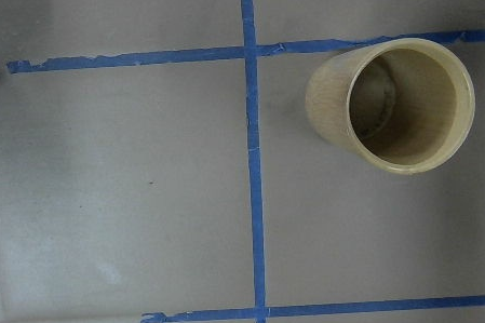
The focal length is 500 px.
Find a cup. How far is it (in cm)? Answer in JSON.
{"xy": [393, 102], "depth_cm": 41.8}
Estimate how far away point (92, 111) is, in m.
0.437
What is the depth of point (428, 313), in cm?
46.5
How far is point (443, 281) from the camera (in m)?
0.460
